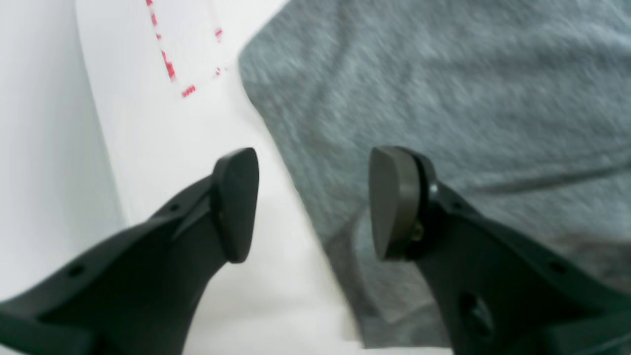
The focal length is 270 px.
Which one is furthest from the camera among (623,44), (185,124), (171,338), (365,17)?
(185,124)

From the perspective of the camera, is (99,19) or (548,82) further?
(99,19)

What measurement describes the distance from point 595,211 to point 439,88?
113mm

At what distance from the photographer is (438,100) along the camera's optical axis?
7.18 inches

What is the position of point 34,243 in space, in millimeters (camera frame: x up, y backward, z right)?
(-96, -395, -432)

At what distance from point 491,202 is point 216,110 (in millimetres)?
257

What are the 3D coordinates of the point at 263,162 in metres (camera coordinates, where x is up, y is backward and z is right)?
(0.017, -0.251, -0.053)

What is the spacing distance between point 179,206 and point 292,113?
0.555 feet

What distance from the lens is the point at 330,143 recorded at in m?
0.219

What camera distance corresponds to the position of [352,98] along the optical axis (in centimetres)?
20.9

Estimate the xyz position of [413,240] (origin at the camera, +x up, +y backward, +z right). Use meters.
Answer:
(-0.019, -0.086, 0.030)

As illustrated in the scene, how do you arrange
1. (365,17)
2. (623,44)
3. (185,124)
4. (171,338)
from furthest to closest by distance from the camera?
1. (185,124)
2. (365,17)
3. (623,44)
4. (171,338)

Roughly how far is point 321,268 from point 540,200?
0.524 feet

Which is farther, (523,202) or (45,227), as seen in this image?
(45,227)

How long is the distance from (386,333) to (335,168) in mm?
131

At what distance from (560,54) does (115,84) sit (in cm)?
48.0

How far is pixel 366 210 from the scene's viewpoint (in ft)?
0.682

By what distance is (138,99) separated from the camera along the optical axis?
341 millimetres

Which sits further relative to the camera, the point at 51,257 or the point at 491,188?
the point at 51,257

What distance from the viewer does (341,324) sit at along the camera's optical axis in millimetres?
219

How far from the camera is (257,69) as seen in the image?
251mm

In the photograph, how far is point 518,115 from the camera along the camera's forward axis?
0.165 metres

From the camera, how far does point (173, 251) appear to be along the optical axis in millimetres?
71
